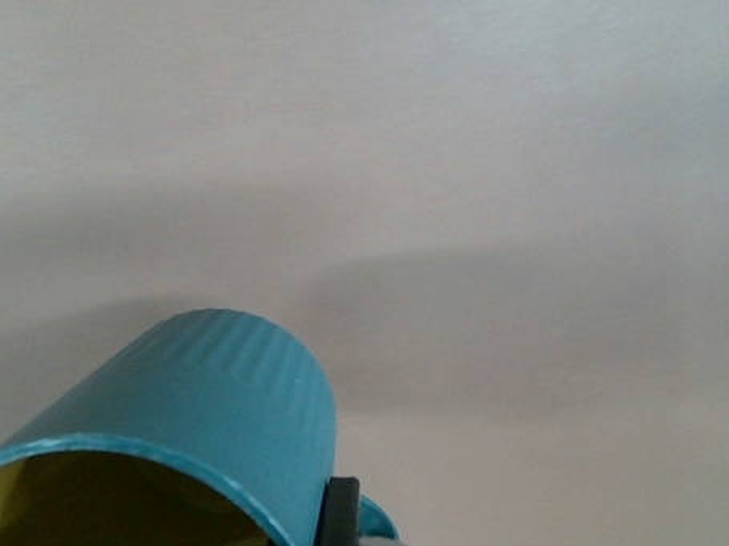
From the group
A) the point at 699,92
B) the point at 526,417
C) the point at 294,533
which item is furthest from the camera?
the point at 526,417

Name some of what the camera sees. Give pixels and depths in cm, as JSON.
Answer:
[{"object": "small handle", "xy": [374, 516], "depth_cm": 21.4}]

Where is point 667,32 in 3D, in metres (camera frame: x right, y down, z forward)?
(0.134, -0.106, 0.274)

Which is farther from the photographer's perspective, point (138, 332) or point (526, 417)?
point (526, 417)

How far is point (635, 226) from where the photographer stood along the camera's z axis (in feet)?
0.969

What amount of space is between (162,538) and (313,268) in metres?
0.136

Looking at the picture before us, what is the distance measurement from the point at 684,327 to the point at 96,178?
29.1 cm

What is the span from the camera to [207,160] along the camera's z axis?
0.276 m

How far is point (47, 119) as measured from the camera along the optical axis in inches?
10.56

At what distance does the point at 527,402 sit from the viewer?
0.315 m

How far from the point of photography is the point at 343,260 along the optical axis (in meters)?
0.291

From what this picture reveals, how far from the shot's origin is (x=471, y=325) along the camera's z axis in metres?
0.303

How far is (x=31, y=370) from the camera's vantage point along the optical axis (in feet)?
0.964

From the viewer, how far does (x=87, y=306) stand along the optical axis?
28.9cm

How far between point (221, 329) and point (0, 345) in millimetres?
173

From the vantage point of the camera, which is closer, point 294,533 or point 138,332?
point 294,533

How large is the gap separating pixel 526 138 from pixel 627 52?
57 mm

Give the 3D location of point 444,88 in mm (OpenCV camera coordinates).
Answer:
(35, -81, 275)
